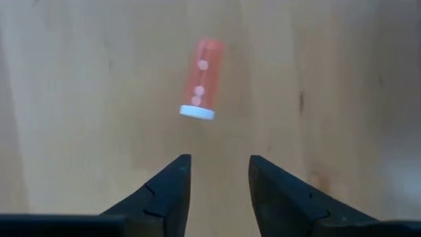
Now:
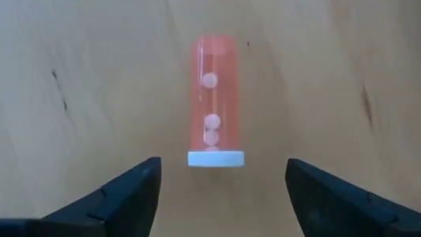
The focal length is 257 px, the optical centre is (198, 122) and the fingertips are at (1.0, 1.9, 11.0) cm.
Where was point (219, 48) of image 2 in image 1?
[213, 46]
